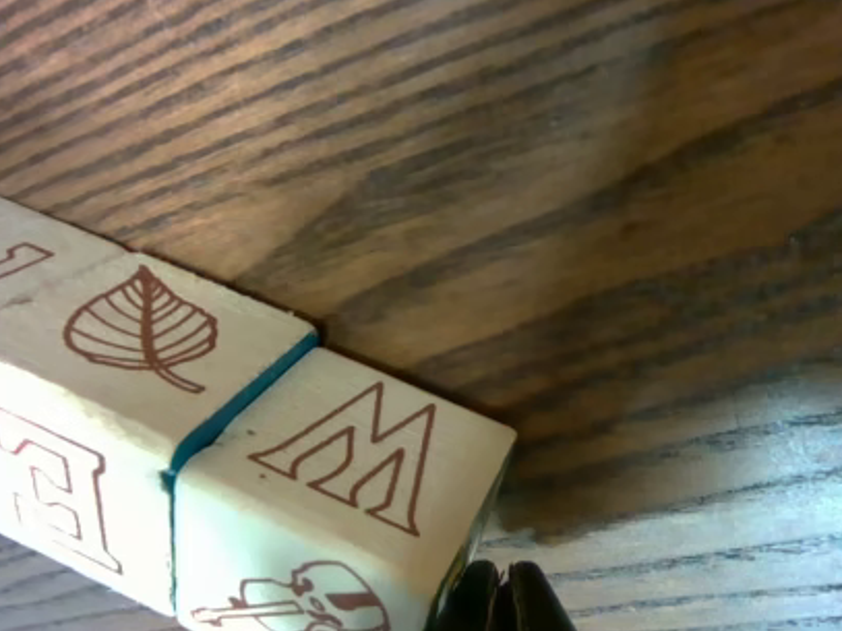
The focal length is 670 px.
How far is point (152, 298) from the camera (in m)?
0.087
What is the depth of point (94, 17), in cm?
8.1
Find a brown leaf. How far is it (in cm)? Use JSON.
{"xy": [137, 329], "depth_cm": 8.2}
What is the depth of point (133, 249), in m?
0.097
